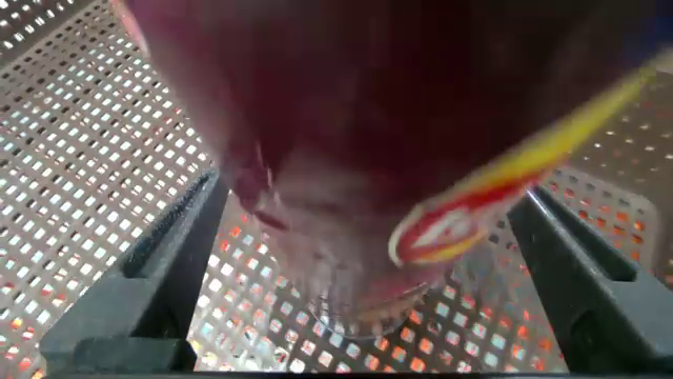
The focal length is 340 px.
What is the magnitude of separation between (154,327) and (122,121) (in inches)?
9.14

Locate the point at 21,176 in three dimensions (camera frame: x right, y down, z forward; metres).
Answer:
(-0.216, -0.012, 0.240)

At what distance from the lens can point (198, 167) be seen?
0.241m

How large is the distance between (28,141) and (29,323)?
13.2 cm

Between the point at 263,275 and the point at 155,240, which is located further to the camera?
the point at 263,275

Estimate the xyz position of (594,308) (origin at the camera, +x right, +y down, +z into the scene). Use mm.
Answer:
(58, 26, 78)

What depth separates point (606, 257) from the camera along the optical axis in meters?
0.083

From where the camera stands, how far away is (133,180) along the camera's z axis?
0.239 metres

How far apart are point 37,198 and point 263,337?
181mm

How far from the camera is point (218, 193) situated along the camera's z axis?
113 millimetres

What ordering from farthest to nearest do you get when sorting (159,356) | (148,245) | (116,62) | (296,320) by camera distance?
(116,62) > (296,320) > (148,245) > (159,356)

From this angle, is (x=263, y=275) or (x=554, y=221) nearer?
(x=554, y=221)

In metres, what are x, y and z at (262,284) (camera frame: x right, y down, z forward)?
(-0.044, 0.055, 0.210)

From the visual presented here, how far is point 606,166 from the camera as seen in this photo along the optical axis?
221 mm

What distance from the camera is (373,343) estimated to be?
0.633 ft

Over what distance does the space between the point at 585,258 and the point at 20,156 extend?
32.8 centimetres

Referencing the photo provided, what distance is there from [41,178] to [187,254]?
0.222m

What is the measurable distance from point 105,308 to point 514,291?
0.204m

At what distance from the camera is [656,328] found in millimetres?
67

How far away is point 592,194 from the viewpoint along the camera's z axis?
0.730ft

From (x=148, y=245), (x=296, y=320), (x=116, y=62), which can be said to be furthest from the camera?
(x=116, y=62)

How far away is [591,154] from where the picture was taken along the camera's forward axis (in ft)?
0.729

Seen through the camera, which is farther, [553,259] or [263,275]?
[263,275]
